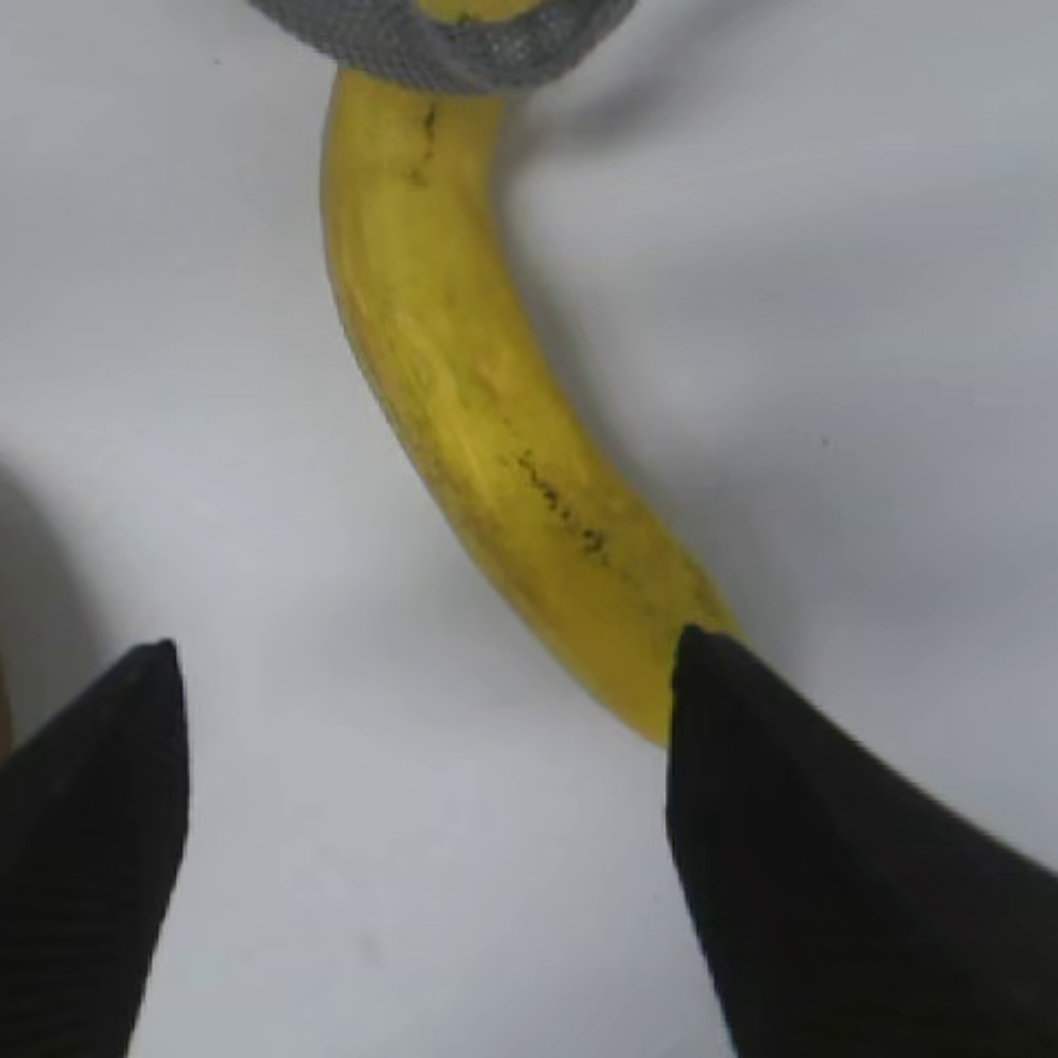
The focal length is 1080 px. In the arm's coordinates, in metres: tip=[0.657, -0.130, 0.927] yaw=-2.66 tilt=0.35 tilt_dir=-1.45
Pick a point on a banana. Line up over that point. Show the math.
Banana: at (490, 417)
Where the gripper would land: (347, 542)
Offset right in the image ~ 0.026 m
Offset up in the image ~ 0.030 m
Image right, in the arm's axes = (cos(yaw), sin(yaw)) = (cos(-2.66), sin(-2.66)) = (-0.886, -0.463)
Image up, in the arm's axes = (-sin(yaw), cos(yaw)) = (0.463, -0.886)
Move = offset right * image right + offset up * image up = 0.026 * (-0.886, -0.463) + 0.030 * (0.463, -0.886) = (-0.009, -0.039) m
New position = tip + move = (0.657, -0.130) + (-0.009, -0.039) = (0.648, -0.169) m
Length of the move = sqrt((-0.009)**2 + (-0.039)**2) = 0.040 m
Lined up already (within 0.02 m)? 0.040 >= 0.02, so no
